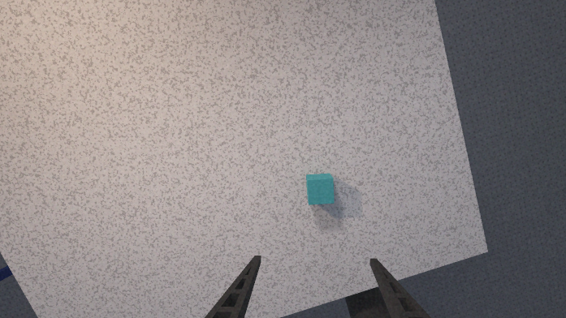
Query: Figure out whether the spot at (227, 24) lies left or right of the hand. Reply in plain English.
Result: Compared with the jaws, the spot at (227, 24) is off to the left.
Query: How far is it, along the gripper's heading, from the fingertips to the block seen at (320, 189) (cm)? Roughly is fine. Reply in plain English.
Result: In the gripper's forward direction, the gap from the tips to the block seen at (320, 189) measures 24 centimeters.
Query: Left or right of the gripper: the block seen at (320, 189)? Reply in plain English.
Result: In this image, the block seen at (320, 189) sits on the gripper's right.
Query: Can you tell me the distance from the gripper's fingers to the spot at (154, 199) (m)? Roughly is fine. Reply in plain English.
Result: From the fingertips, the distance to the spot at (154, 199) comes to 0.38 meters.
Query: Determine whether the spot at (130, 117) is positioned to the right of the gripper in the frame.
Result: no
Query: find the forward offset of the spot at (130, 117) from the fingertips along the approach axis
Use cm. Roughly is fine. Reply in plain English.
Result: Measured along the approach axis, the fingertips are short of the spot at (130, 117) by 27 centimeters.
